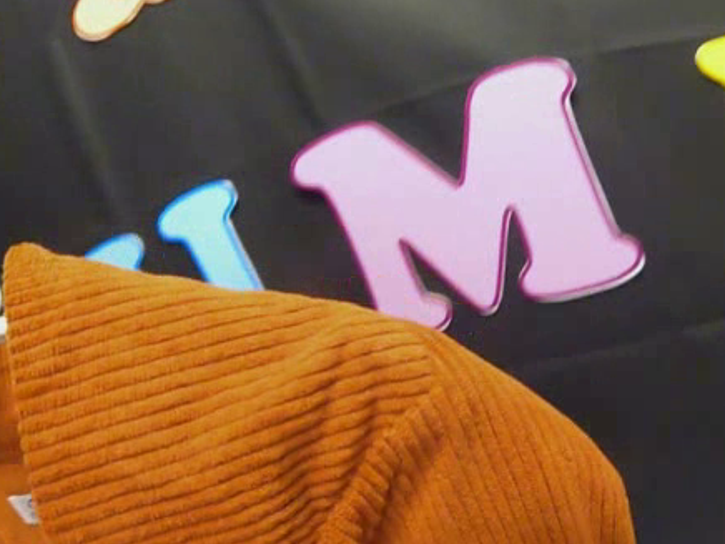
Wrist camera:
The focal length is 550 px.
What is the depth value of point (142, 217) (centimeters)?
68.9 cm.
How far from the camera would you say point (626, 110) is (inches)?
20.8 in.
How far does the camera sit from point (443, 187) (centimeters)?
59.6 cm.
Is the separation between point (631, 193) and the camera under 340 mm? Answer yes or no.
No.
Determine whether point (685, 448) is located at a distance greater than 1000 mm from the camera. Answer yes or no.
No.
